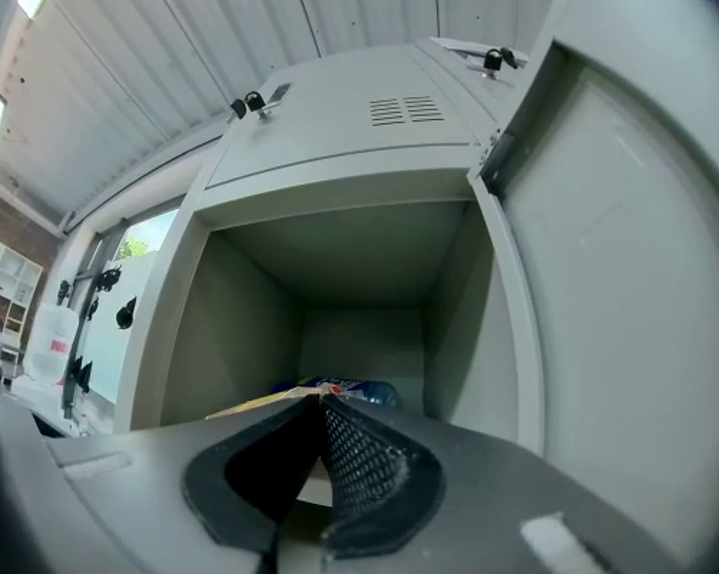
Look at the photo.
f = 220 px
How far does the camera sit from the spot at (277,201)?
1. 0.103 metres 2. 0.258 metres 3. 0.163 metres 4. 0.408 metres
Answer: 3. 0.163 metres
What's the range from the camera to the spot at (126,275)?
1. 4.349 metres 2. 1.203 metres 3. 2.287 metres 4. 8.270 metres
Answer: 2. 1.203 metres
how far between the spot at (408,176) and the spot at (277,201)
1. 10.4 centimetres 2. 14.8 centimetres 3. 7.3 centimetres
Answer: 1. 10.4 centimetres
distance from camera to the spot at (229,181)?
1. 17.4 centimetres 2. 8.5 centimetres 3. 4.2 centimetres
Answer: 1. 17.4 centimetres
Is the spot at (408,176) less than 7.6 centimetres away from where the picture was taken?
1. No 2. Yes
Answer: 1. No
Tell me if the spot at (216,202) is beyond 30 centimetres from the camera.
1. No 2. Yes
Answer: 1. No
